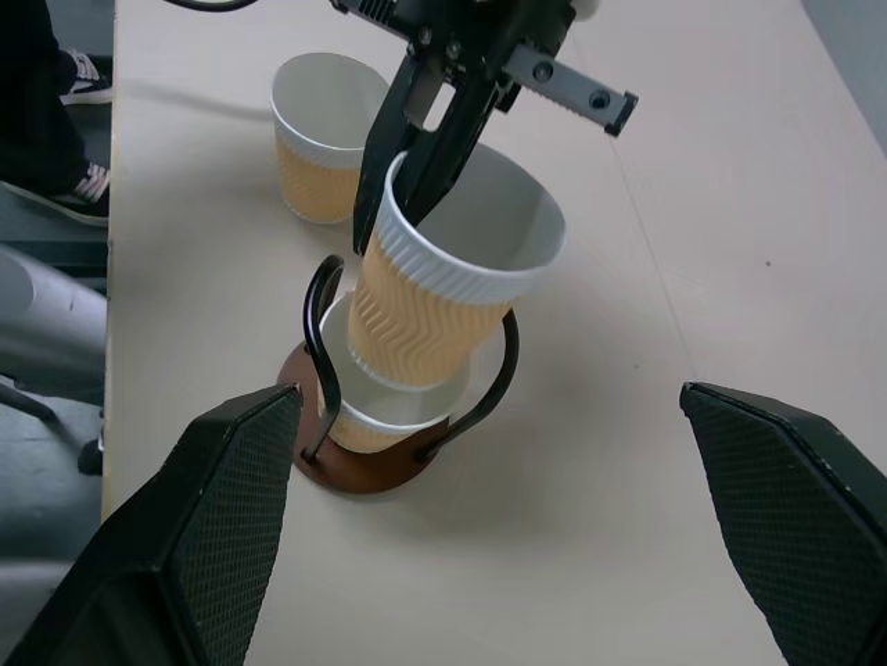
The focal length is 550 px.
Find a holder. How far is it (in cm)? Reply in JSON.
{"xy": [343, 471], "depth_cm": 30.9}
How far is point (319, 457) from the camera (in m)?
0.308
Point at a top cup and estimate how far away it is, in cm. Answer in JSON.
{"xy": [327, 97], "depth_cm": 34.1}
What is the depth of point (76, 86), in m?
1.132
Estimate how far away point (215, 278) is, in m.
0.336
